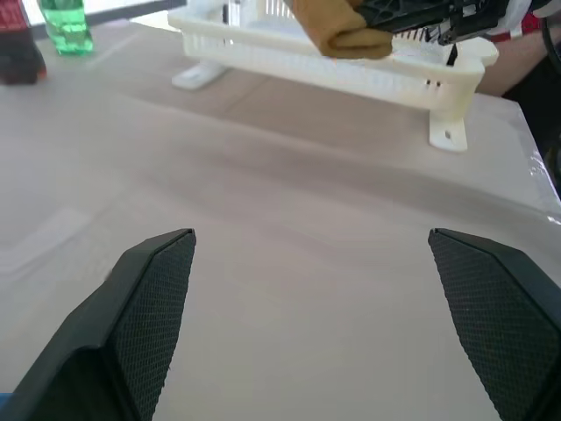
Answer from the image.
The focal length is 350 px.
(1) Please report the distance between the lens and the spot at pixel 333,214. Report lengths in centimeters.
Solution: 30.3
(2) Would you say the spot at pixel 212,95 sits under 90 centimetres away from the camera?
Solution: Yes.
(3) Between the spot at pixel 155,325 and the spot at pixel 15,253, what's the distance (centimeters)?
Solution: 23.9
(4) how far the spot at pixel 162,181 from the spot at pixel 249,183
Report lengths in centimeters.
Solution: 8.1
